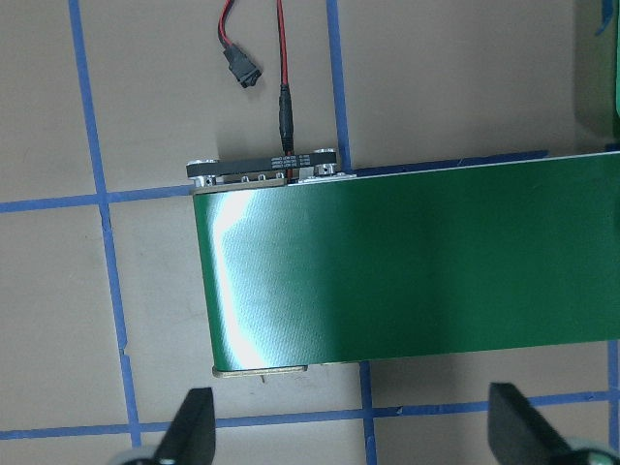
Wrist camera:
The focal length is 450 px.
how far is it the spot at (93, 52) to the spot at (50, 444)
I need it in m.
0.401 m.
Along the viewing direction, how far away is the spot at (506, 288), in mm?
357 mm.
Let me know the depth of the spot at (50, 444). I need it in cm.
47.0 cm.
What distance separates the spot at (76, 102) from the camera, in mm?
428 mm.
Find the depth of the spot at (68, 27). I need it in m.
0.420 m.
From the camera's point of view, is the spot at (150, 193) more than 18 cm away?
Yes.
